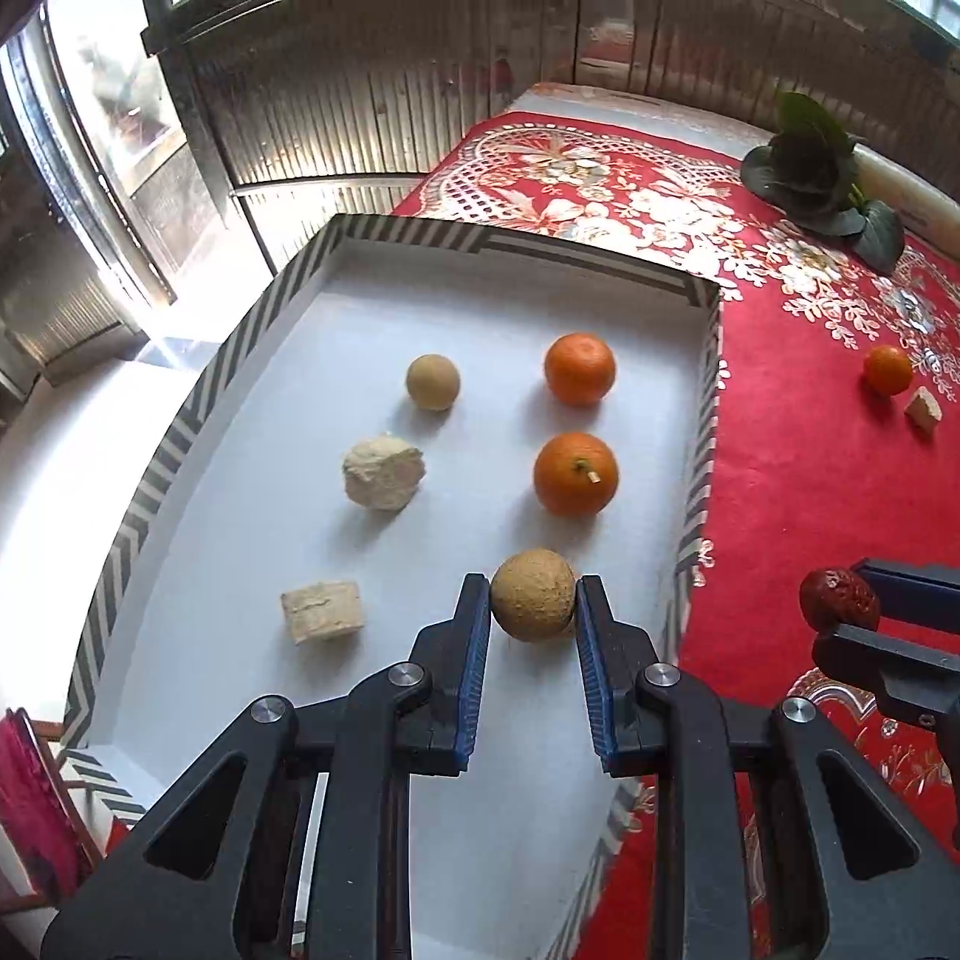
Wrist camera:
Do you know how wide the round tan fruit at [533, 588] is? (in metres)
0.021 metres.
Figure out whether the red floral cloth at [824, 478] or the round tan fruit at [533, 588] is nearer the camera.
The round tan fruit.
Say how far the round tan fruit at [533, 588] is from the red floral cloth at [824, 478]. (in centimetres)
17.3 centimetres.
